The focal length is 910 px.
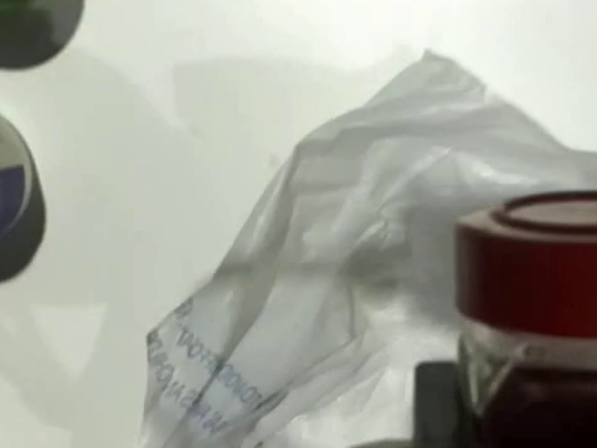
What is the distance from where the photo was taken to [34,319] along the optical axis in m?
0.329

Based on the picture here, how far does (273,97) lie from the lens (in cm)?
29.9

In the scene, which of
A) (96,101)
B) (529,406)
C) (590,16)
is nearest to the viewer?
(529,406)

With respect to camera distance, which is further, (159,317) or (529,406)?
(159,317)

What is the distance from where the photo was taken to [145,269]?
0.318 metres

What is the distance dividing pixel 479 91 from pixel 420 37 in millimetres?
25

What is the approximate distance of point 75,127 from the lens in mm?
312

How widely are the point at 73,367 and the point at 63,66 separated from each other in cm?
10.3

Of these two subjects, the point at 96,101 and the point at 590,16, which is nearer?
the point at 590,16

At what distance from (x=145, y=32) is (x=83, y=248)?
7.5cm

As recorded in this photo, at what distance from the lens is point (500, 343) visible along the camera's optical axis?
140mm

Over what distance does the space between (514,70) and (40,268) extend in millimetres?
173

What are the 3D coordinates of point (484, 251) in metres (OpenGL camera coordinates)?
(0.029, -0.004, -0.138)

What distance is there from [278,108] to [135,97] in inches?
1.82

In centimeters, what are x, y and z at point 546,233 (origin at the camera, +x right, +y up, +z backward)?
(3.8, -0.1, -13.6)

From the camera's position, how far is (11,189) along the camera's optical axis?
30.1 cm

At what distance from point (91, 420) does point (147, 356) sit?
1.31 inches

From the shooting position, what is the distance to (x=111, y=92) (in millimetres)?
308

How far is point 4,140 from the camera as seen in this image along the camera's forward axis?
300mm

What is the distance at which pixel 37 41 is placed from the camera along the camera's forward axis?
1.013 feet

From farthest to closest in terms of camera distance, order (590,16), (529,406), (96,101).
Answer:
(96,101), (590,16), (529,406)

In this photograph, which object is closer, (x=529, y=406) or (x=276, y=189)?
(x=529, y=406)

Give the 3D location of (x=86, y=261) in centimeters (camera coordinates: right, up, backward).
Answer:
(-7.1, -1.3, -32.2)
